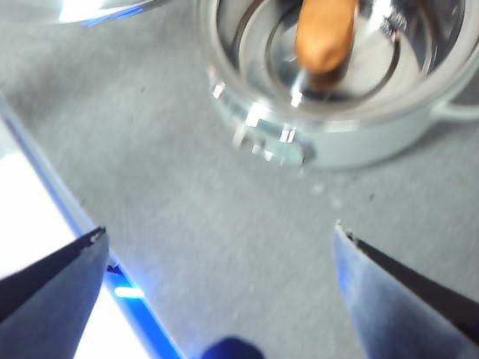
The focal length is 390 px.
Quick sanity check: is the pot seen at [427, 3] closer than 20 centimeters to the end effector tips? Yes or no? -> no
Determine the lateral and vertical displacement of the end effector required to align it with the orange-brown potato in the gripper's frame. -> right: 8.8 centimeters; up: 6.4 centimeters
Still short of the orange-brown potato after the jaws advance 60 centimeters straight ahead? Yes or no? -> no
